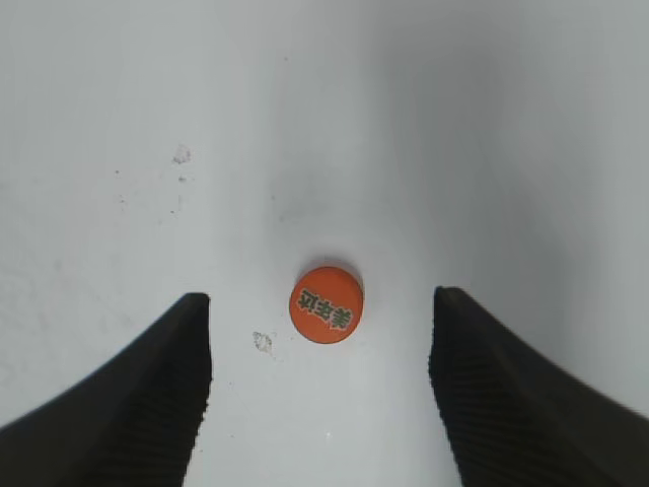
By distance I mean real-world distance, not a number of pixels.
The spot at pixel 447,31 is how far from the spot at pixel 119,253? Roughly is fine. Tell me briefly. approx 16 cm
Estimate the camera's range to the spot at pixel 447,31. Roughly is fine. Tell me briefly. About 19 cm from the camera.
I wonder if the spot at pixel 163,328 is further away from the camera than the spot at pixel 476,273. no
